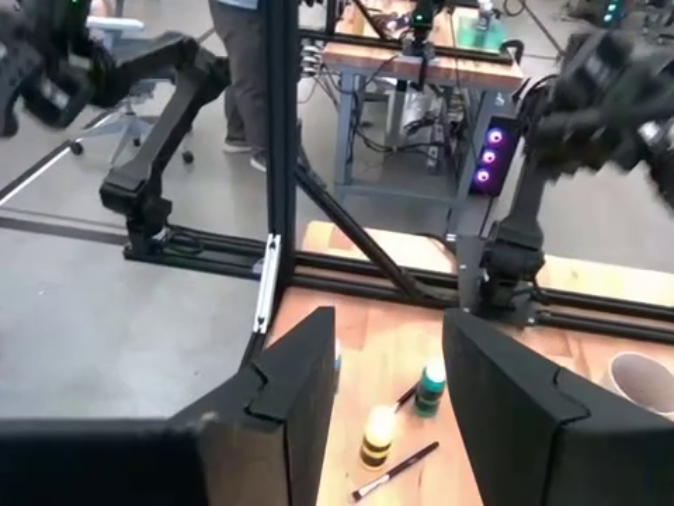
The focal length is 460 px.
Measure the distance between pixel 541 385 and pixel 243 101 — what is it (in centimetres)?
244.4

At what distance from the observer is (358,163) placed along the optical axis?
226.8 centimetres

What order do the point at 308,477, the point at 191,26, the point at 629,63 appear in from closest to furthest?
the point at 308,477, the point at 629,63, the point at 191,26

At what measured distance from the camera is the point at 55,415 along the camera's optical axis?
4.826 feet

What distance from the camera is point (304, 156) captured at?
2.108 feet

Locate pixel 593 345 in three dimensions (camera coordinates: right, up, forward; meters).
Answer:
(0.416, -0.149, 0.723)

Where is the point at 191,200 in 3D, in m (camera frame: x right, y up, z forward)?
(-0.749, 0.273, 2.381)

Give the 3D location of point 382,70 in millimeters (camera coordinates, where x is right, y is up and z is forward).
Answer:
(179, 707, 1760)

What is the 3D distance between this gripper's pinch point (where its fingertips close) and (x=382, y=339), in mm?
616

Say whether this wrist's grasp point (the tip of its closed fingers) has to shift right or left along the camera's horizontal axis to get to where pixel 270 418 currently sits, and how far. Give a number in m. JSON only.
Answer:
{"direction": "left", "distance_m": 0.023}

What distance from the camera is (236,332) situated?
1768 mm

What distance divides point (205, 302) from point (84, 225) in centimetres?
79.4

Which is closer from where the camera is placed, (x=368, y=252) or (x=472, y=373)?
(x=472, y=373)

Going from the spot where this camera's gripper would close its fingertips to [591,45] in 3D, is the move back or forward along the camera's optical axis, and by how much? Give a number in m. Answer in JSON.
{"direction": "forward", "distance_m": 0.265}

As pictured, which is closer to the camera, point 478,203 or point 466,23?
point 466,23

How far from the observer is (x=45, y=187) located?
7.832ft

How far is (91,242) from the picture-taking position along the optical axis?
2.09m

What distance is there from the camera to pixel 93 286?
74.57 inches

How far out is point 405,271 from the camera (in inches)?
29.20

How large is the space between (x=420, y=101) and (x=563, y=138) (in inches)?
99.97

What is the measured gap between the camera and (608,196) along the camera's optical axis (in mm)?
2713

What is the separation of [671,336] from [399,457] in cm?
51.1

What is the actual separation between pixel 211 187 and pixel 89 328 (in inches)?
39.75

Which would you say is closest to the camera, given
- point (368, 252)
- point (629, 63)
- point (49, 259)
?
point (629, 63)

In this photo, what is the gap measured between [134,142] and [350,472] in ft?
8.64

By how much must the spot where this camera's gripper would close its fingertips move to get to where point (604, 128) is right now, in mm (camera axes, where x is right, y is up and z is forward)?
(226, 129, 289)

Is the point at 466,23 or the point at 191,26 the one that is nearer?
the point at 466,23
